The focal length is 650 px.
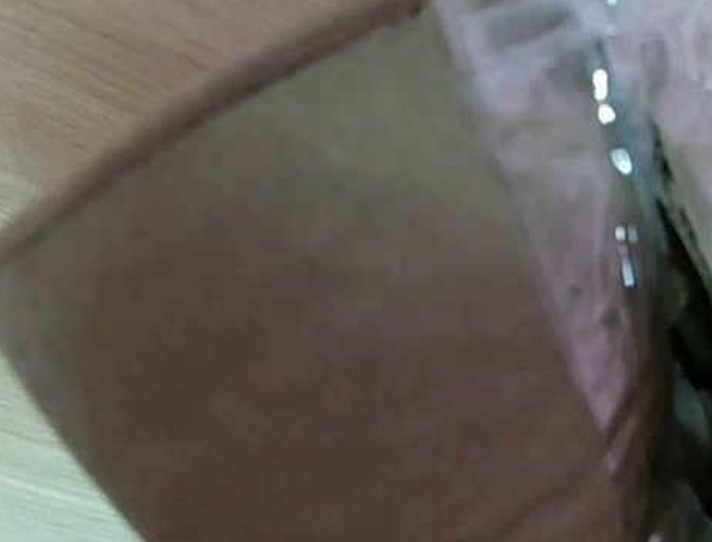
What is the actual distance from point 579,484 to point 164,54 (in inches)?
7.42

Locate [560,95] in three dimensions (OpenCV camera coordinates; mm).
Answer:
(23, -20, 69)

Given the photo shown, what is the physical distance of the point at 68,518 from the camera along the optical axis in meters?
0.180

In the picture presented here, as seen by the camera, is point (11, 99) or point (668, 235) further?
point (11, 99)

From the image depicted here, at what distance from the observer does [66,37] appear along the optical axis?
187mm

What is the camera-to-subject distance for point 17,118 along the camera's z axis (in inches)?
7.07

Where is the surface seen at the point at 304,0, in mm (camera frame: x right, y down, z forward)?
(-22, -101, 228)

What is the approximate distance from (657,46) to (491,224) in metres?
0.033

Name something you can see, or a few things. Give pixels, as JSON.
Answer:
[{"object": "box", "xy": [324, 317]}]

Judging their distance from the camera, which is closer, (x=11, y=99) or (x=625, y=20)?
(x=625, y=20)

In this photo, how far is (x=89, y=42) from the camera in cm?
19.1

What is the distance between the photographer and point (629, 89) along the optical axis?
71 millimetres

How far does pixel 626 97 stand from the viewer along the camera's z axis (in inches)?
2.81

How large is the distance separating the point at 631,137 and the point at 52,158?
174 millimetres

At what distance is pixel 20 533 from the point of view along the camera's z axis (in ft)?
0.563

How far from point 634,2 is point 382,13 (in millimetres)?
32

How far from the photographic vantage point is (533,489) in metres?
0.071
